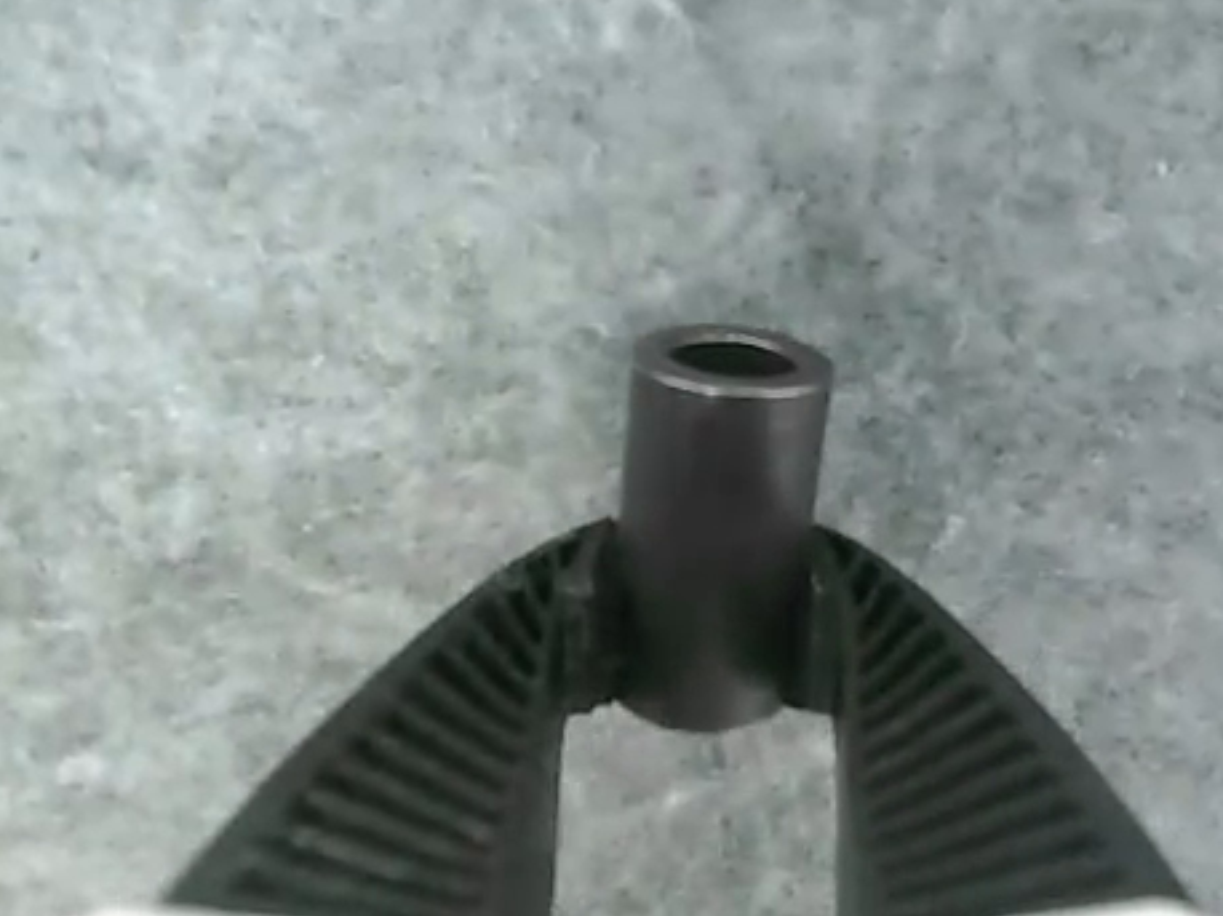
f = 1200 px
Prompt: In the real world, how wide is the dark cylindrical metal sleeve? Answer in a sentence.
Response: A grasp on the dark cylindrical metal sleeve requires a jaw opening of about 0.018 m.

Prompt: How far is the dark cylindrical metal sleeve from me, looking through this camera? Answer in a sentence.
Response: The depth of the dark cylindrical metal sleeve is 0.110 m.

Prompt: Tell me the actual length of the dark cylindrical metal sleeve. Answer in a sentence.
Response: The longest visible dimension of the dark cylindrical metal sleeve is 0.040 m.

